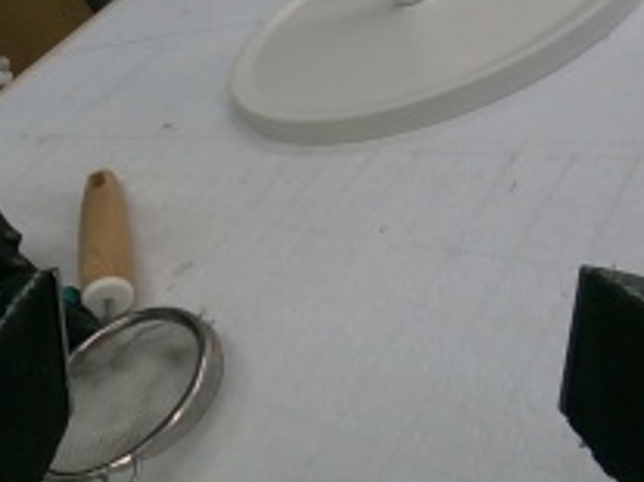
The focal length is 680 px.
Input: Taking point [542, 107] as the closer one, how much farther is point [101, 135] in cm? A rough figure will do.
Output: approximately 16 centimetres
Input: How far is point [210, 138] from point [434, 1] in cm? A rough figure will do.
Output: approximately 13 centimetres
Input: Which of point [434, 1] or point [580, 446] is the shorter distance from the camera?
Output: point [580, 446]
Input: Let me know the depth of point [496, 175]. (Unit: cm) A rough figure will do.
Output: approximately 24 centimetres
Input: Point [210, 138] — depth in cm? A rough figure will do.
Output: approximately 35 centimetres
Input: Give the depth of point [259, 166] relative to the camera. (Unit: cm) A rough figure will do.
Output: approximately 31 centimetres
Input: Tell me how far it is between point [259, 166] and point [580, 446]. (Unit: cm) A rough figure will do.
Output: approximately 19 centimetres
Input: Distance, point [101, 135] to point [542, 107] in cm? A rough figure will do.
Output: approximately 27 centimetres
